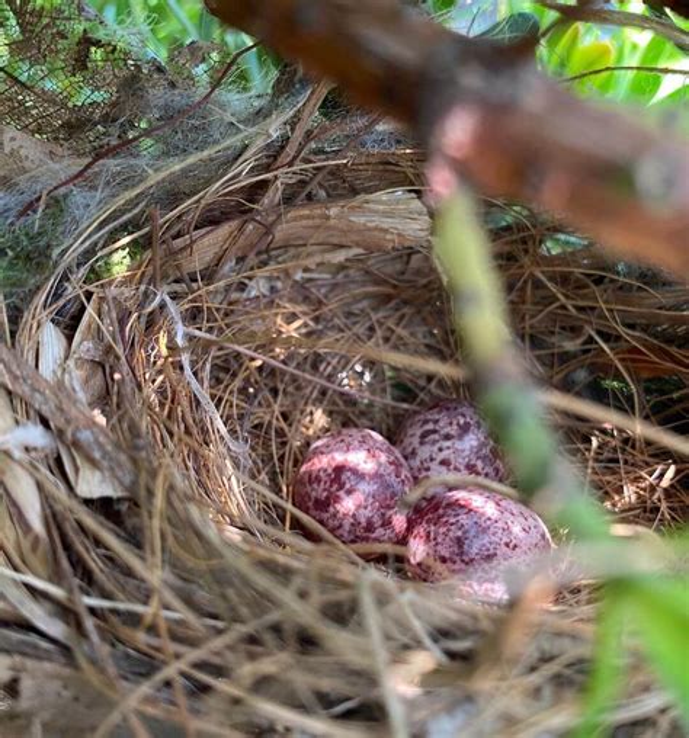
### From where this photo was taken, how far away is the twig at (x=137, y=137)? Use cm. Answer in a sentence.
From where the picture was taken, the twig at (x=137, y=137) is about 20.7 centimetres away.

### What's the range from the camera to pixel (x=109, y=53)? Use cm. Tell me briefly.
Pixel (x=109, y=53) appears at a camera distance of 21.9 centimetres.

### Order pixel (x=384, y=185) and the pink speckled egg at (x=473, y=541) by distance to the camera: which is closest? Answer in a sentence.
Between pixel (x=384, y=185) and the pink speckled egg at (x=473, y=541), the one that comes first in depth is the pink speckled egg at (x=473, y=541).

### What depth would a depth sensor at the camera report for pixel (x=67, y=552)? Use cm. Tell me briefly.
The distance between the lens and pixel (x=67, y=552) is 17.4 centimetres.

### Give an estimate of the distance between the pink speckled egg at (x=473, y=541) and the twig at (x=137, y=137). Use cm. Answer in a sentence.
A straight line from the pink speckled egg at (x=473, y=541) to the twig at (x=137, y=137) would be 7.7 centimetres long.

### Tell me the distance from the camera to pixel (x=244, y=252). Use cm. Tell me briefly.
Pixel (x=244, y=252) has a depth from the camera of 24.4 centimetres.

